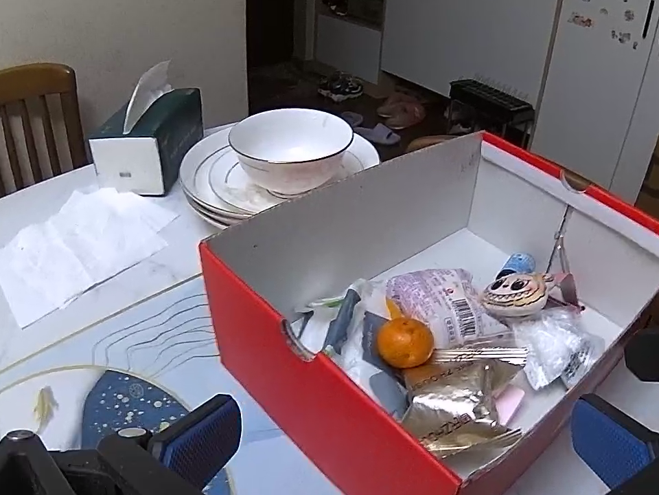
A caption banner slides in from one edge of the photo. From which edge, top or bottom, must it come to cover the gold foil packet at pixel [454, 409] before the cartoon-face toy at pixel [516, 294]?
(a) top
(b) bottom
Answer: (b)
If the open red shoebox at pixel [336, 409] drifted to the right in the image and the gold foil packet at pixel [454, 409] didn't move, would the two get closer horizontally?
(a) yes
(b) no
Answer: (a)
